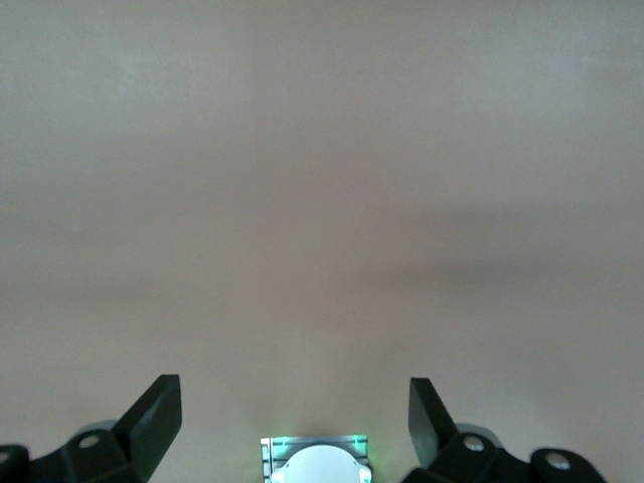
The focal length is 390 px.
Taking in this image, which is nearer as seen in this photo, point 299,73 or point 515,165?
point 299,73

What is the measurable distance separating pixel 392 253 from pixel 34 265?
0.550 metres

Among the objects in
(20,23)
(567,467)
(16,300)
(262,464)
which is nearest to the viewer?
(567,467)

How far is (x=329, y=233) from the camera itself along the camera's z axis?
0.592m

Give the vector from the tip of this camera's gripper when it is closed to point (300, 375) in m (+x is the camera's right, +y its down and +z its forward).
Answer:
(-0.030, 0.165, 0.494)

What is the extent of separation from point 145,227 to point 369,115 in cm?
36.9

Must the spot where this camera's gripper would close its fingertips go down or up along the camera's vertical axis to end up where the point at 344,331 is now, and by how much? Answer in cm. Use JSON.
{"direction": "down", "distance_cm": 8.5}

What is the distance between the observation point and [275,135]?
1.806ft

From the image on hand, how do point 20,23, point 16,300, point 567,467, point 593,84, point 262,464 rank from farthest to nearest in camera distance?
point 262,464 → point 16,300 → point 593,84 → point 20,23 → point 567,467

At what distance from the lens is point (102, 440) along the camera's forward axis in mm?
103

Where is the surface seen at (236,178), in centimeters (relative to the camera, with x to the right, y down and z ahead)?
(-12.7, -9.4, 56.5)

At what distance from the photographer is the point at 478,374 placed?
2.180 ft

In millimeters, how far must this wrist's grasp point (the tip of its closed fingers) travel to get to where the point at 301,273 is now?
444

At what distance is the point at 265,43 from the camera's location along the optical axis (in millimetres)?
518

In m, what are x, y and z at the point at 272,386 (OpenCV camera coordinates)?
(-0.089, 0.246, 0.663)

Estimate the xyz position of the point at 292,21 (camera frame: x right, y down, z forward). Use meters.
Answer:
(-0.043, -0.293, 0.511)

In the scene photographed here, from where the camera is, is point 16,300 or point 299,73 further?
point 16,300

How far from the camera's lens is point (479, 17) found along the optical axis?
1.692ft

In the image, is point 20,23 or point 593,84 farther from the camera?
point 593,84

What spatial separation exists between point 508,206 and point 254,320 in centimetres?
43.3

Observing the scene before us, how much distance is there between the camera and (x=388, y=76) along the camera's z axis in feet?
1.752

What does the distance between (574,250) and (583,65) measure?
26.8 centimetres

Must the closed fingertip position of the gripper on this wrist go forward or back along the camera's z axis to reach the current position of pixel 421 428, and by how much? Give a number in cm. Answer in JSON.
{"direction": "back", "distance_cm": 3.3}

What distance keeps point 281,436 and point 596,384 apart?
1.843 ft

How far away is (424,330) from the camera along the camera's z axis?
0.638m

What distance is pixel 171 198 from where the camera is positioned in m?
0.570

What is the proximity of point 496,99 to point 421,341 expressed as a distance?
15.27 inches
